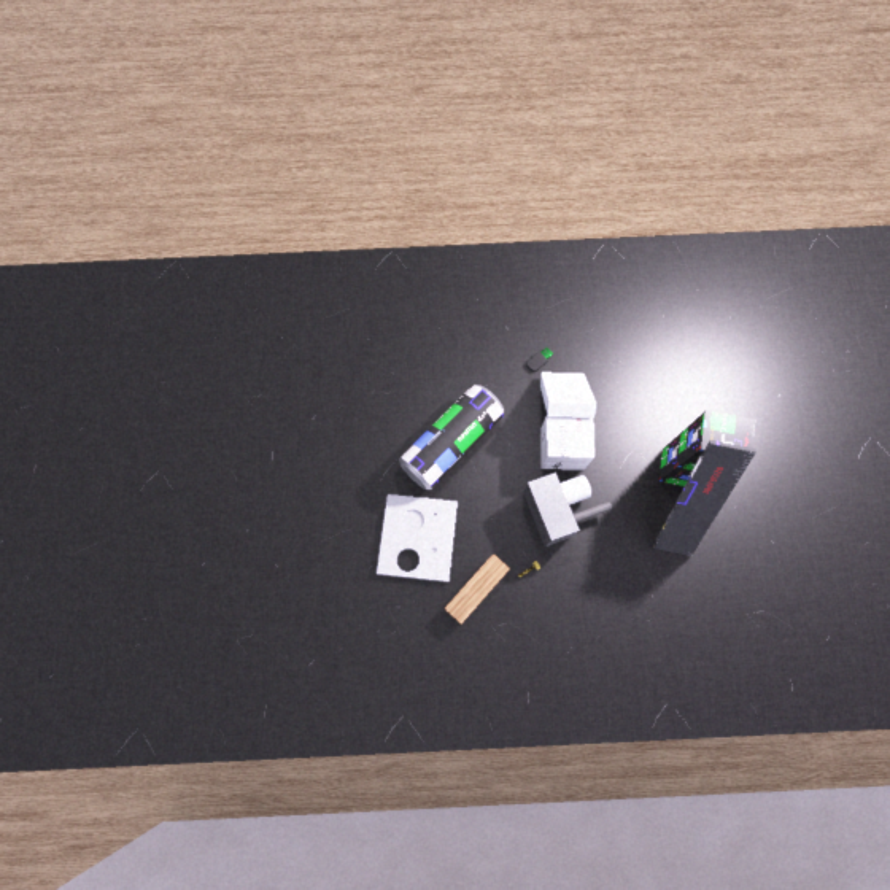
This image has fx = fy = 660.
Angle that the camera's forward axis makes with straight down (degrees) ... 16
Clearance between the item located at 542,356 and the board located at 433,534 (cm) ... 19.5
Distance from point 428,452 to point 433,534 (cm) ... 9.9
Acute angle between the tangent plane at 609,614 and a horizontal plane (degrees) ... 0
